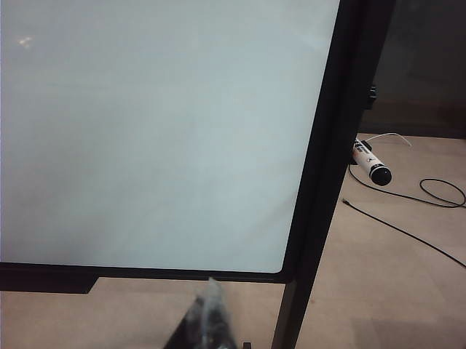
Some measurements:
**Question:** Tell me the sideways distance I'd have to cover to line up with the whiteboard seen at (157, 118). Report lengths in m.
**Answer:** 0.063 metres to the left.

**Question:** Advance the TCP 0.1 metres along its approach direction: would it remain short of the whiteboard? Return a boolean.
**Answer:** True

